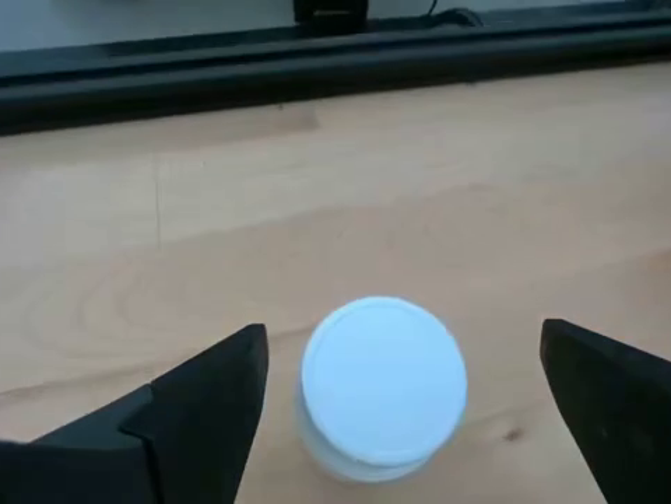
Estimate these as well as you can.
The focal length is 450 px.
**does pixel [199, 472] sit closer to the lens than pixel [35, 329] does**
Yes.

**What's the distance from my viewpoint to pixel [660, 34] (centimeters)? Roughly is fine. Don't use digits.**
Twenty-four centimetres.

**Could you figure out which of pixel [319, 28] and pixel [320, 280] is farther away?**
Pixel [319, 28].

